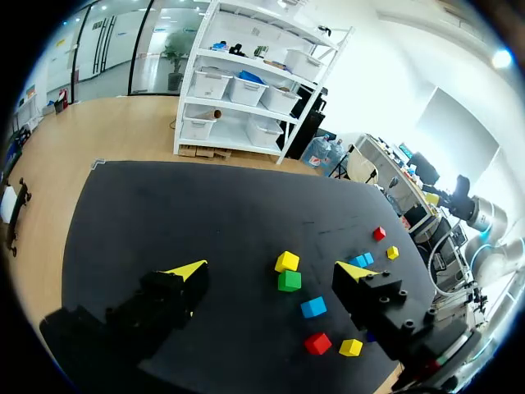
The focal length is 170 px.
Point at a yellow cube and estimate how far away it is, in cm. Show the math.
Pixel: (287, 262)
Endpoints: (277, 259), (297, 266)
Size in pixels = sqrt((297 - 277)^2 + (266 - 259)^2) = 21 px
Actual size: about 3.7 cm
Distance from the camera = focal length * actual size / size in pixels = 170 * 3.7 / 21 = 30.0 cm
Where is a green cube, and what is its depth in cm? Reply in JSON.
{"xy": [289, 278], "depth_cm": 26.7}
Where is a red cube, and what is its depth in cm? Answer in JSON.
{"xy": [317, 344], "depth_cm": 19.7}
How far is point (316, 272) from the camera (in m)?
0.328
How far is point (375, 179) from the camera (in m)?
1.457
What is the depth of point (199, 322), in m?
0.189
